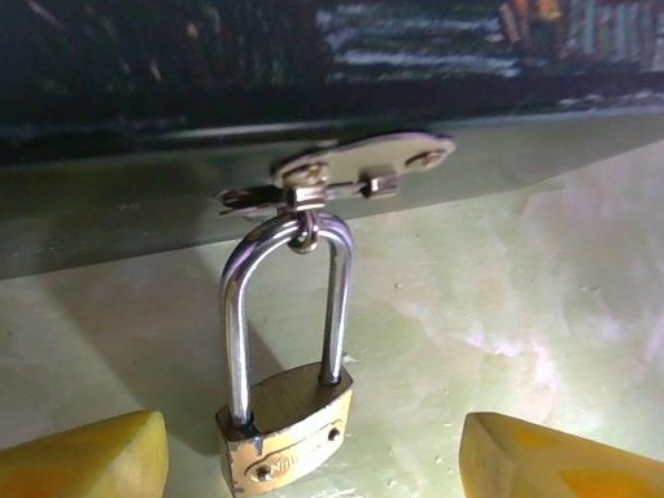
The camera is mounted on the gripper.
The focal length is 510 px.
please estimate depth for pixel (x=166, y=326)
Reply in plain English.
4.7 inches from the camera.
please estimate depth for the small brass padlock at pixel (x=282, y=437)
Reply in plain English.
4.0 inches from the camera.
please estimate depth for pixel (x=355, y=136)
Reply in plain English.
2.0 inches from the camera.
please estimate depth for pixel (x=441, y=333)
Reply in plain English.
6.1 inches from the camera.
please estimate depth for pixel (x=502, y=492)
Reply in plain English.
3.1 inches from the camera.
please estimate depth for pixel (x=9, y=262)
Reply in plain English.
3.4 inches from the camera.
